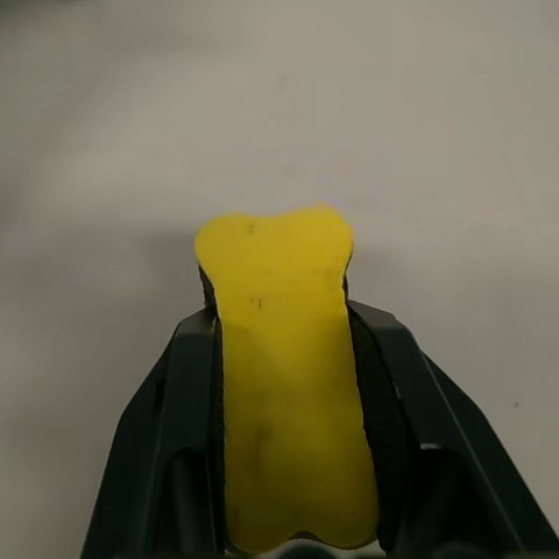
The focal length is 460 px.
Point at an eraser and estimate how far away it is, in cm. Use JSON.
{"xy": [284, 386], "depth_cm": 8.0}
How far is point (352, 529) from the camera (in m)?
0.07
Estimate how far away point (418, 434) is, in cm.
6.1
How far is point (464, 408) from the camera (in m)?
0.07
